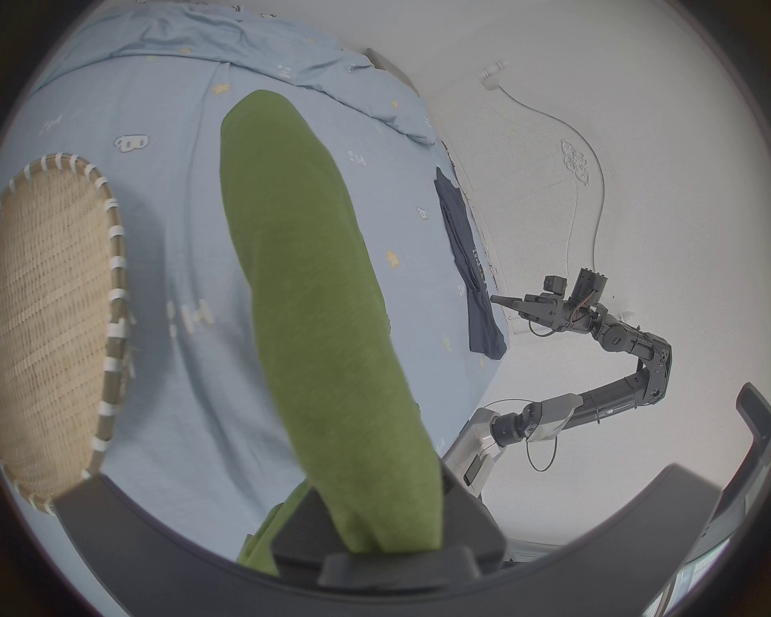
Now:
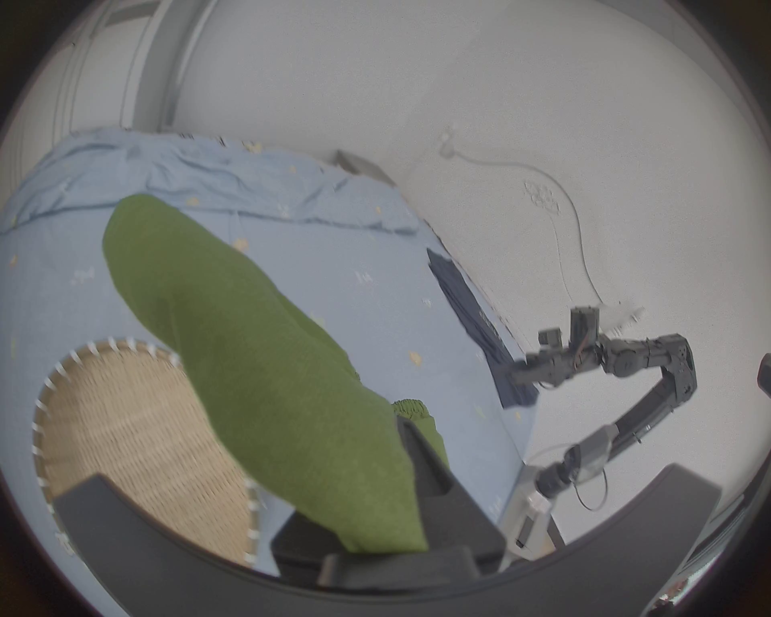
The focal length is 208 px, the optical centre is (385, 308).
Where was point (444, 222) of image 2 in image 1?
[463, 151]
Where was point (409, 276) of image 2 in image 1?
[410, 181]
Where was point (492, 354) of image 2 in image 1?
[474, 294]
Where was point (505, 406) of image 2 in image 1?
[472, 349]
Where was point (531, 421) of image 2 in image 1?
[492, 375]
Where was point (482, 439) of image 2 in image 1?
[442, 374]
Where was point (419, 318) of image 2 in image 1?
[408, 223]
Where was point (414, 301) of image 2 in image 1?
[407, 205]
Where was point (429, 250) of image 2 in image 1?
[439, 170]
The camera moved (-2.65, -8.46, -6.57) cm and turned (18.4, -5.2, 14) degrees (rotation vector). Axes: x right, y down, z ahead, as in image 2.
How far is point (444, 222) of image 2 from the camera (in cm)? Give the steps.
Match in image 1: (463, 151)
Lens distortion: too large to triangulate
Depth by eye ≈ 116.8 cm
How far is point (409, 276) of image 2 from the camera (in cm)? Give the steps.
Match in image 1: (410, 181)
Lens distortion: too large to triangulate
Depth by eye ≈ 69.5 cm
